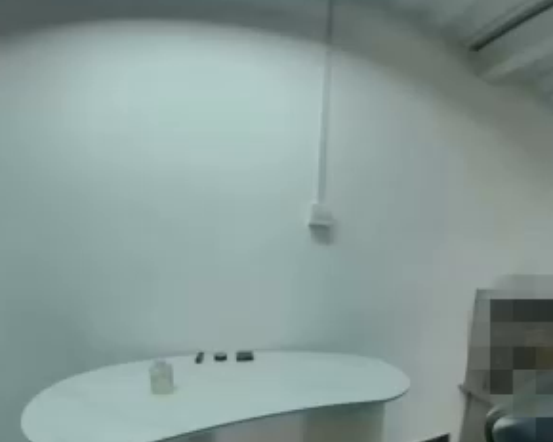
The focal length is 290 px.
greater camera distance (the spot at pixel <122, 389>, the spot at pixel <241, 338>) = the spot at pixel <241, 338>
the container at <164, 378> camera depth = 74.6 centimeters
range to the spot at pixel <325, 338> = 120.2 centimeters
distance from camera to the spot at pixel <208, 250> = 117.6 centimeters
